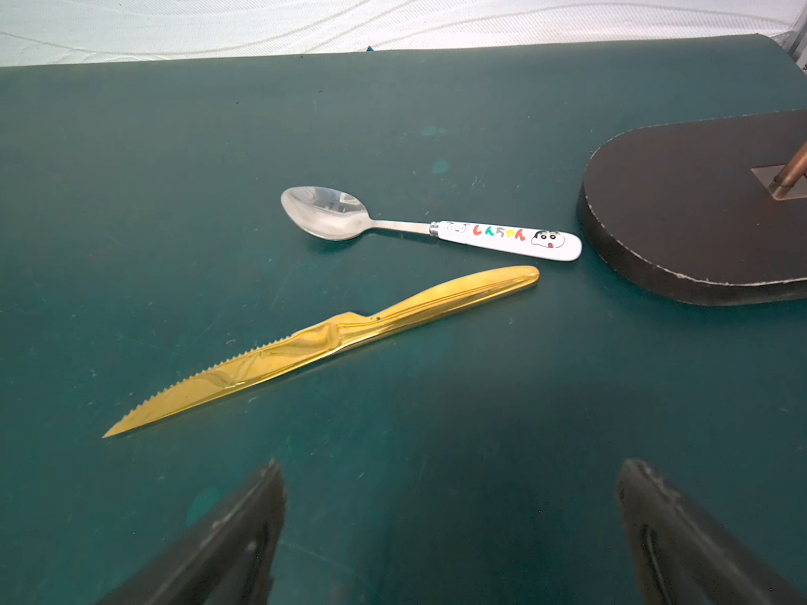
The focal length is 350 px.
In the image from the wrist camera, what shift lines the gripper up on the steel spoon near [324, 215]? Reply in plain English.
Answer:
Centering the claw on the steel spoon near [324, 215] means moving it 77 mm left and 27 mm up.
How much reach is still needed along the approach axis to get level with the steel spoon near [324, 215]? Reply in plain English.
Answer:
The approach-axis offset between the TCP and the steel spoon near [324, 215] is 165 mm.
Tell me how much farther the gripper must advance to line up with the gold serrated knife near [316, 343]. Reply in plain English.
Answer:
In the gripper's forward direction, the gap from the tips to the gold serrated knife near [316, 343] measures 96 mm.
